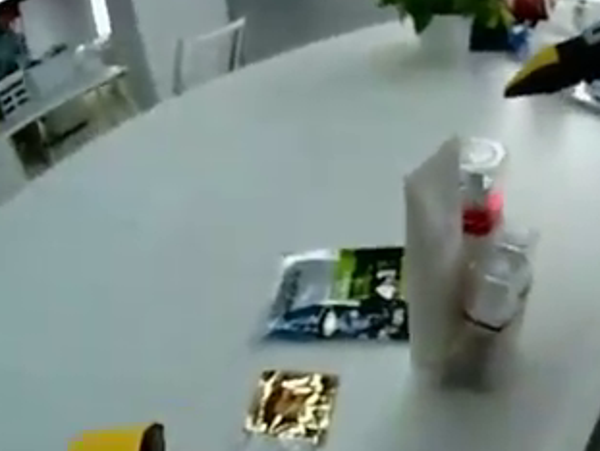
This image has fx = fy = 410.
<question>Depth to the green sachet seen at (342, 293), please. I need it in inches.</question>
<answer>14.6 inches or so.</answer>
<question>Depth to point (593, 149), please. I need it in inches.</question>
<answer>19.7 inches or so.</answer>
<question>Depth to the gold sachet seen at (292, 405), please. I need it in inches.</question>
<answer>11.5 inches or so.</answer>
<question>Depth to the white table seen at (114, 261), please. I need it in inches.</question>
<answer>19.9 inches or so.</answer>
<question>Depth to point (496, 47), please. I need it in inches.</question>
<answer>38.9 inches or so.</answer>
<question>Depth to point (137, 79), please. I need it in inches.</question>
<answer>100.6 inches or so.</answer>
